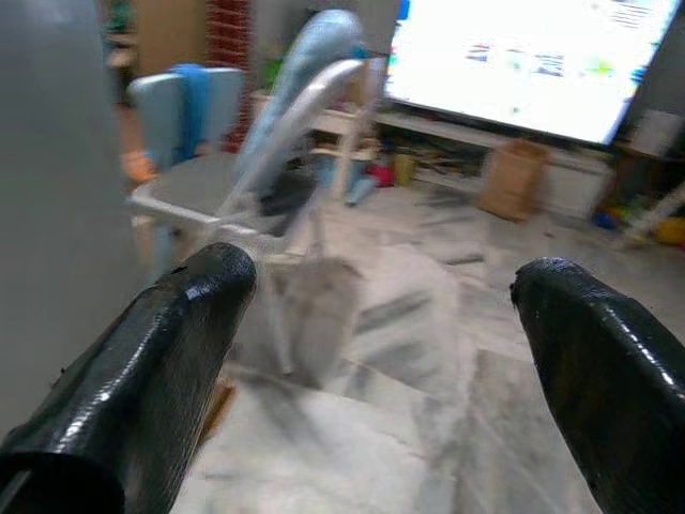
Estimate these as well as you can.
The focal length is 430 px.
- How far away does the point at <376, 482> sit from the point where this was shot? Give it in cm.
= 94.1
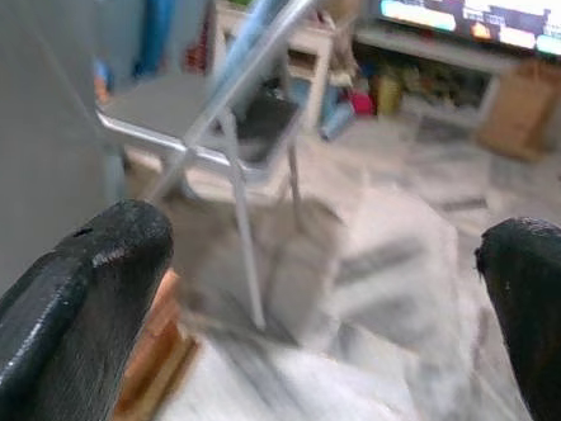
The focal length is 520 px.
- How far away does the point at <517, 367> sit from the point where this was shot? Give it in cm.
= 9.1
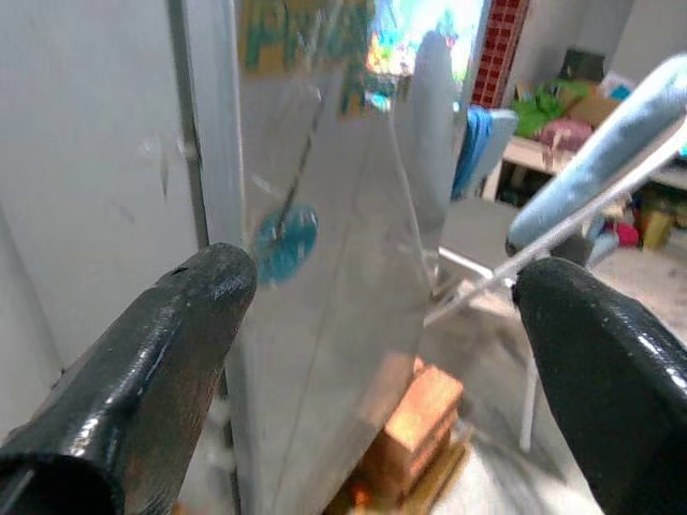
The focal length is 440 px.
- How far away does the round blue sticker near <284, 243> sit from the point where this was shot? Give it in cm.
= 34.7
